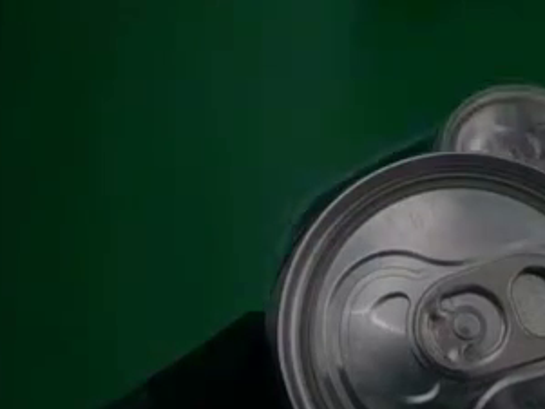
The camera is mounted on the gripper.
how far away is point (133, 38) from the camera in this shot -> About 421 millimeters.
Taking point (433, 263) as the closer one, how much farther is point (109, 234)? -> About 265 millimeters.
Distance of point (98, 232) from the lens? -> About 357 millimeters.
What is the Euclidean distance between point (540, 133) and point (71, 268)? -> About 262 millimeters.
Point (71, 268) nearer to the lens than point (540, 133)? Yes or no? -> No.
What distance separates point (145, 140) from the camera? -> About 381 millimeters.
